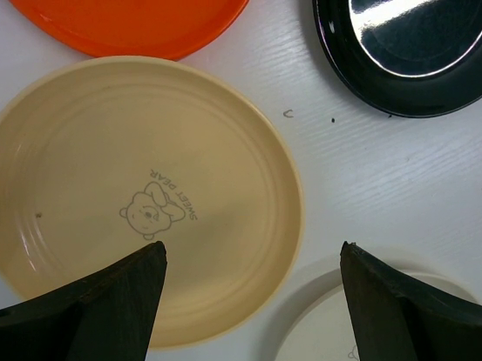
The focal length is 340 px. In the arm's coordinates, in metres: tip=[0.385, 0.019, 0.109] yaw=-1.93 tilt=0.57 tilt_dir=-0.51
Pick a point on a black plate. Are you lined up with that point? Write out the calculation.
Black plate: pixel (417, 58)
Where the gripper would land: (243, 193)
Offset right in the image ≈ 0.114 m
Offset up in the image ≈ 0.089 m
Image right, in the arm's axes = (cos(yaw), sin(yaw)) = (cos(-1.93), sin(-1.93)) = (-0.352, -0.936)
Image up, in the arm's axes = (-sin(yaw), cos(yaw)) = (0.936, -0.352)
Move = offset right × image right + offset up × image up = 0.114 × (-0.352, -0.936) + 0.089 × (0.936, -0.352) = (0.043, -0.138) m
Goal = tip + move = (0.385, 0.019) + (0.043, -0.138) = (0.428, -0.119) m
Length of the move = √(0.043² + (-0.138)²) = 0.145 m
Lined up (within 0.02 m)? 0.145 ≥ 0.02, so no
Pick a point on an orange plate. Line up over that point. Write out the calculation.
Orange plate: pixel (170, 30)
Where the gripper would land: (243, 193)
Offset right in the image ≈ -0.041 m
Offset up in the image ≈ 0.102 m
Image right, in the arm's axes = (cos(yaw), sin(yaw)) = (cos(-1.93), sin(-1.93)) = (-0.352, -0.936)
Image up, in the arm's axes = (-sin(yaw), cos(yaw)) = (0.936, -0.352)
Move = offset right × image right + offset up × image up = -0.041 × (-0.352, -0.936) + 0.102 × (0.936, -0.352) = (0.110, 0.002) m
Goal = tip + move = (0.385, 0.019) + (0.110, 0.002) = (0.495, 0.021) m
Length of the move = √(0.110² + 0.002²) = 0.110 m
Lined up before the move (within 0.02 m)? 0.110 ≥ 0.02, so no
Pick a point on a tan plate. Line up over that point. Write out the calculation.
Tan plate: pixel (123, 152)
Where the gripper would land: (243, 193)
Offset right in the image ≈ -0.077 m
Offset up in the image ≈ 0.032 m
Image right, in the arm's axes = (cos(yaw), sin(yaw)) = (cos(-1.93), sin(-1.93)) = (-0.352, -0.936)
Image up, in the arm's axes = (-sin(yaw), cos(yaw)) = (0.936, -0.352)
Move = offset right × image right + offset up × image up = -0.077 × (-0.352, -0.936) + 0.032 × (0.936, -0.352) = (0.057, 0.061) m
Goal = tip + move = (0.385, 0.019) + (0.057, 0.061) = (0.442, 0.080) m
Length of the move = √(0.057² + 0.061²) = 0.083 m
Lined up before the move (within 0.02 m)? 0.083 ≥ 0.02, so no
